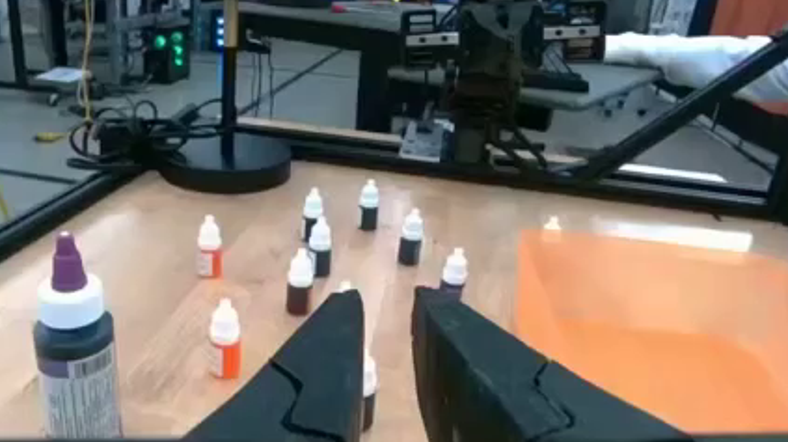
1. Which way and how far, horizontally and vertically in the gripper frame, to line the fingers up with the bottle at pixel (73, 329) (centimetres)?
12.0 cm left; 8.7 cm down
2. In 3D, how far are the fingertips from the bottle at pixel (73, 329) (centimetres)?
About 19.7 cm
